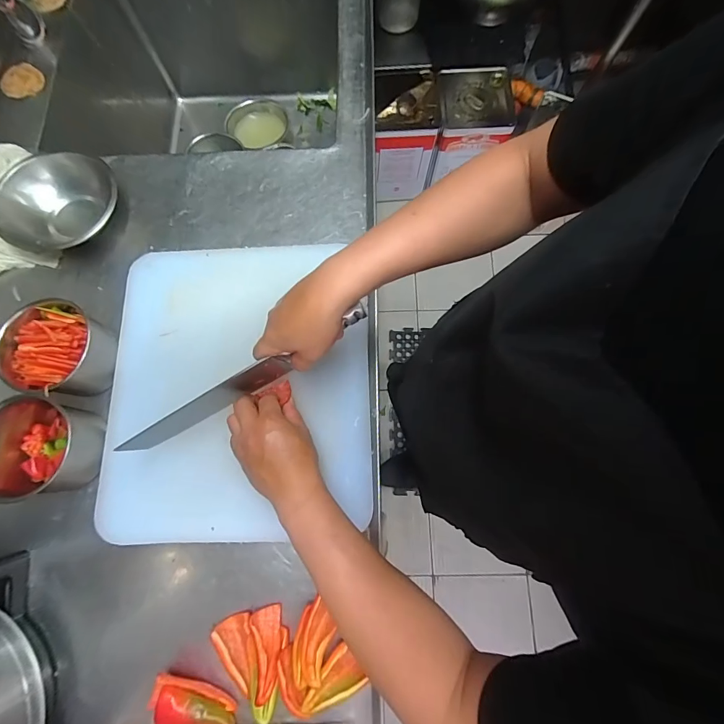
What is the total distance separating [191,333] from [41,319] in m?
0.188

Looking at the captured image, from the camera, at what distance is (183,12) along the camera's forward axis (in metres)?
0.845

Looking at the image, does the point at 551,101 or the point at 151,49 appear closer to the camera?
the point at 151,49

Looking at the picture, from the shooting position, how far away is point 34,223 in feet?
1.819

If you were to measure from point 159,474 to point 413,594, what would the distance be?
13.11 inches

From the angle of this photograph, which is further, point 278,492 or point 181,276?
point 181,276

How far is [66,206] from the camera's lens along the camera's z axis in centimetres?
57.3

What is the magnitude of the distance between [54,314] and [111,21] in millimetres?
812

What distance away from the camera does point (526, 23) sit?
129.3 centimetres

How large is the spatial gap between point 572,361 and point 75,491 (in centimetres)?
59.5

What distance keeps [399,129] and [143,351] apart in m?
1.053

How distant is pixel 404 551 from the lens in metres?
1.238

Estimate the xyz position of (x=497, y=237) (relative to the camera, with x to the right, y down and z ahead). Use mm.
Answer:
(133, -123, 369)

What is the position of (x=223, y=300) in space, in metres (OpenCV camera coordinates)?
(-0.192, -0.086, 0.516)

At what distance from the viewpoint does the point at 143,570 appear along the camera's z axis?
1.585 ft

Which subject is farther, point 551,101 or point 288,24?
point 551,101

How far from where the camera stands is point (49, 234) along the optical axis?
0.565m

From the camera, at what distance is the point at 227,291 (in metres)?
0.515

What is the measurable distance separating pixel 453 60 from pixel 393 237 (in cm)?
138.1

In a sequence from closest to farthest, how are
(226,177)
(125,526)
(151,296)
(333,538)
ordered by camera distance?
(333,538)
(125,526)
(151,296)
(226,177)

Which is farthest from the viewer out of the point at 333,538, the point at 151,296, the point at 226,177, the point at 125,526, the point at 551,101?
the point at 551,101

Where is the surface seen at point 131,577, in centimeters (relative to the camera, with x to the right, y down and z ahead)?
(-29.5, 27.5, 48.3)

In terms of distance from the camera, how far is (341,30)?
66.1 centimetres
